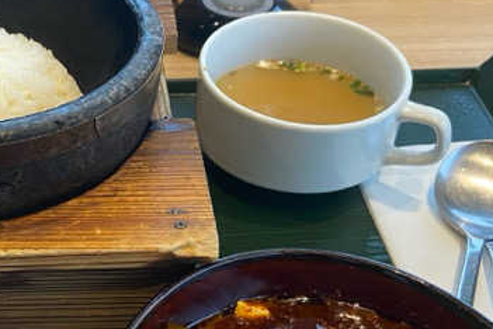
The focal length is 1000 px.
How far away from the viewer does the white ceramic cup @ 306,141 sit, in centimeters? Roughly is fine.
42
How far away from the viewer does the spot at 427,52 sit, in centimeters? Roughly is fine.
58
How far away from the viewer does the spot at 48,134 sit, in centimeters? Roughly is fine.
34
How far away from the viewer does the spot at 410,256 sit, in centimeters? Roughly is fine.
43
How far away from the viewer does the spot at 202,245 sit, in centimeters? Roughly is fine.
36
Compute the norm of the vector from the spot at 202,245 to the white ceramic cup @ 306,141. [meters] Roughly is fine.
0.09
